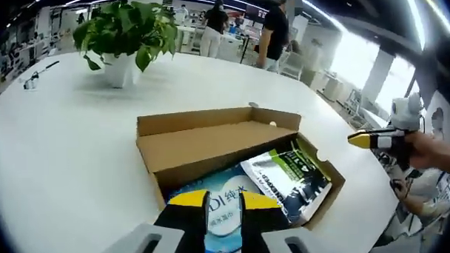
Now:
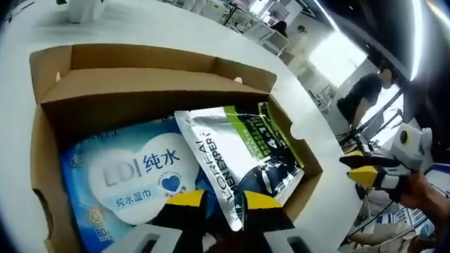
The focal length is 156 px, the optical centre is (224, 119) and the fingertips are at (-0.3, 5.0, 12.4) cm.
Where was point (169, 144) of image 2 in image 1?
[239, 182]
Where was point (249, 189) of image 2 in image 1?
[292, 201]
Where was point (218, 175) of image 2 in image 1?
[273, 196]
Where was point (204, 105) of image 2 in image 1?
[256, 153]
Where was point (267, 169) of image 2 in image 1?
[303, 187]
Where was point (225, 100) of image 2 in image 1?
[268, 146]
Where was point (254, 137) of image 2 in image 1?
[291, 168]
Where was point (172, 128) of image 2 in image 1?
[239, 172]
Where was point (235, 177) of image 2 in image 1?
[283, 195]
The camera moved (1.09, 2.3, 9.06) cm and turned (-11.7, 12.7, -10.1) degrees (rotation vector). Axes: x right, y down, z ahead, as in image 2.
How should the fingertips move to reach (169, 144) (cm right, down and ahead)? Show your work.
In image 1: (239, 182)
Lens distortion: too large to triangulate
Depth by eye ≈ 13.9 cm
Right of the camera ≈ -5.2 cm
Down from the camera ≈ 2.4 cm
Offset = (right, down, depth) - fingertips = (-5.2, 2.4, 13.9) - (-0.3, 5.0, 12.4) = (-4.9, -2.6, 1.5) cm
Between the fingers? no
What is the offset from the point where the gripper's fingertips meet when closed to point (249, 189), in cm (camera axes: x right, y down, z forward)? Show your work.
In image 1: (292, 201)
Lens distortion: too large to triangulate
Depth by eye ≈ 13.3 cm
Right of the camera ≈ 2.2 cm
Down from the camera ≈ 6.5 cm
Offset = (right, down, depth) - fingertips = (2.2, 6.5, 13.3) - (-0.3, 5.0, 12.4) = (2.5, 1.5, 0.9) cm
Between the fingers? maybe
